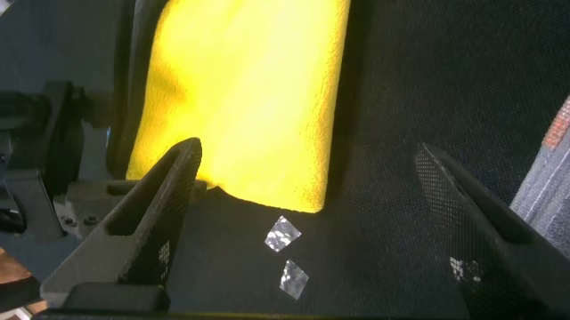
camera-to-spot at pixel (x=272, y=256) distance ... 23.0 centimeters
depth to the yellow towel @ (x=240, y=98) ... 22.2 centimeters
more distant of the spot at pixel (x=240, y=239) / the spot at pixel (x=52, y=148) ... The spot at pixel (x=240, y=239)
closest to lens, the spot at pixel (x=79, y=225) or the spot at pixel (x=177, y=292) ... The spot at pixel (x=79, y=225)
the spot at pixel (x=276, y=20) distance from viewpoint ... 20.0 centimeters
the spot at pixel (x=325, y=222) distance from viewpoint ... 21.0 centimeters
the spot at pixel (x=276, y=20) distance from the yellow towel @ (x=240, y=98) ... 6.1 centimeters
